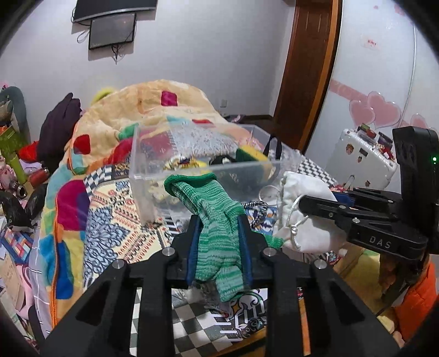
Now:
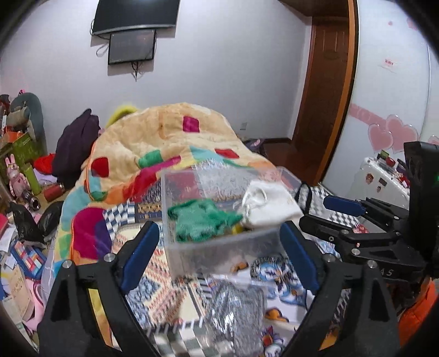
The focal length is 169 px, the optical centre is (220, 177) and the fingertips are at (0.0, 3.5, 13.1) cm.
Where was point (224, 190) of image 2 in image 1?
[197, 150]
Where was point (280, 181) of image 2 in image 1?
[253, 139]
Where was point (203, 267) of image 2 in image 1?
[173, 213]
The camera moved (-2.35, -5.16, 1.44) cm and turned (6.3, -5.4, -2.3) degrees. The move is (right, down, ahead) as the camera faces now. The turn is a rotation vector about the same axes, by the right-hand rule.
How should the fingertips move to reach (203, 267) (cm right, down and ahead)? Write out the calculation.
In image 1: (173, 213)
Lens distortion: too large to triangulate
Estimated depth ~ 18.5 cm
Right of the camera ~ -2.0 cm
Down from the camera ~ 11.0 cm
Offset = (right, down, depth) - fingertips = (-2.0, 11.0, 18.5) - (0.0, 3.5, 13.1) = (-2.0, 7.5, 5.4) cm
Between the fingers? no
